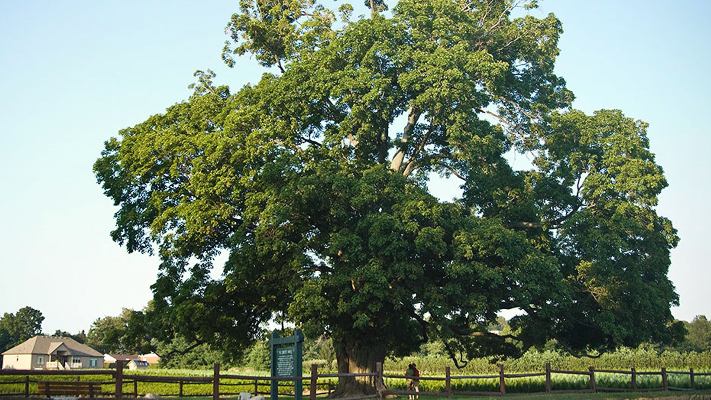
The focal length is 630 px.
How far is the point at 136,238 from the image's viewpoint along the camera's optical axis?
2623 cm

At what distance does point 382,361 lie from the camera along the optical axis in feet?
79.5

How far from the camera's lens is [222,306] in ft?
80.0

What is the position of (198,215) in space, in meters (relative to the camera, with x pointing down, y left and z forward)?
(0.56, 5.73, 22.92)

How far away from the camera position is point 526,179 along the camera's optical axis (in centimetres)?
2642

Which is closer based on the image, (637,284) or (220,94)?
(637,284)

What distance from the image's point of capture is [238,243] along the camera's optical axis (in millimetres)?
22484

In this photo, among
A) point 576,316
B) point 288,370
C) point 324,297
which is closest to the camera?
point 288,370

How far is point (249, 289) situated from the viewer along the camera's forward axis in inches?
960

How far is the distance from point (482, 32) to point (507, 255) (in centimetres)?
1060

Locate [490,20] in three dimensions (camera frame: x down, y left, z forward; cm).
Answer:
(-783, -592, 2752)

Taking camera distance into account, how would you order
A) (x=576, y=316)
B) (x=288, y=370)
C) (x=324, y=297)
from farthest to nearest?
(x=576, y=316) > (x=324, y=297) > (x=288, y=370)

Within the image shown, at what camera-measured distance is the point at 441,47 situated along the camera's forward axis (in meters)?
24.1

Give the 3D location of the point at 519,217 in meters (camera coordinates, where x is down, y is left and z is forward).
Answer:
(0.72, -6.66, 25.58)

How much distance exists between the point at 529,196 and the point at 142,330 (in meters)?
16.5

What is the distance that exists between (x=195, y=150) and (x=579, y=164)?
609 inches

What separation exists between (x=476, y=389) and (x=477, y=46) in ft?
68.0

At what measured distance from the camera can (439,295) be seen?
21.1 meters

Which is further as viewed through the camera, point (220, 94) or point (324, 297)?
point (220, 94)

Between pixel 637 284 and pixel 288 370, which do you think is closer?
pixel 288 370

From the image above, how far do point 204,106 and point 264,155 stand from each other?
5.04 meters

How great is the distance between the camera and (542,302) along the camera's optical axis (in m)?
23.3

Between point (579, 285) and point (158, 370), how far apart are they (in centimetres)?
5081
